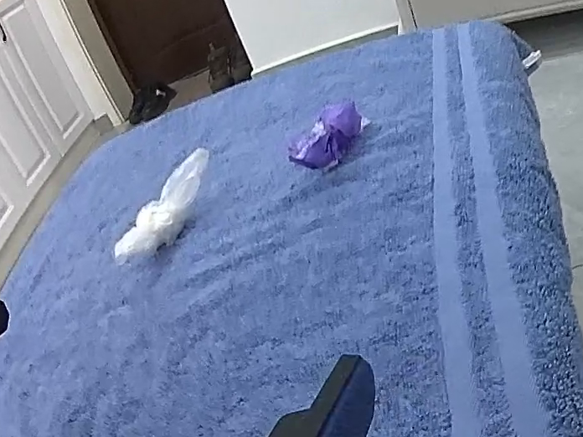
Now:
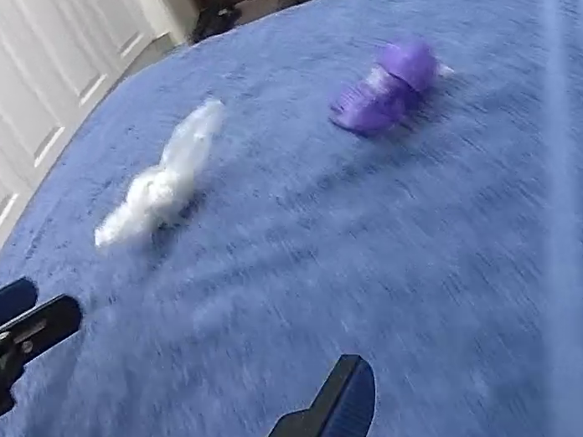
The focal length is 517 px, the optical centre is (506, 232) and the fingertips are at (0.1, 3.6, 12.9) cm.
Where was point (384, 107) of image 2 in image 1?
[326, 147]
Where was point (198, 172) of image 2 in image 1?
[190, 203]
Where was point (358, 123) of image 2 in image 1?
[309, 158]
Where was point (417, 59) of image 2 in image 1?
[347, 113]
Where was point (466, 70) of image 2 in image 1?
[381, 121]
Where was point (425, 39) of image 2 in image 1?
[351, 100]
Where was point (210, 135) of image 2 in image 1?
[199, 175]
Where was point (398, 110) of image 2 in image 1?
[335, 149]
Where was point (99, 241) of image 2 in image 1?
[118, 254]
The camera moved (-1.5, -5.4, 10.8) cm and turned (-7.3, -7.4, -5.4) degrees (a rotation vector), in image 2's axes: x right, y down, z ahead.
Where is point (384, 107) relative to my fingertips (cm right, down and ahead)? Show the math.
In image 1: (326, 147)
Lens distortion: too large to triangulate
Estimated depth ~ 24.1 cm
Right of the camera ~ -5.9 cm
Down from the camera ~ -6.1 cm
Offset = (right, down, depth) - fingertips = (-5.9, -6.1, 24.1) - (0.1, 3.6, 12.9) = (-6.0, -9.7, 11.2) cm
Would the fingertips close on that exact spot? no
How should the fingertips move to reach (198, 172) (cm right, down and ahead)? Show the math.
In image 1: (190, 203)
Lens distortion: too large to triangulate
Estimated depth ~ 26.2 cm
Right of the camera ~ -18.1 cm
Down from the camera ~ -3.6 cm
Offset = (right, down, depth) - fingertips = (-18.1, -3.6, 26.2) - (0.1, 3.6, 12.9) = (-18.2, -7.2, 13.3) cm
Would the fingertips close on that exact spot? no
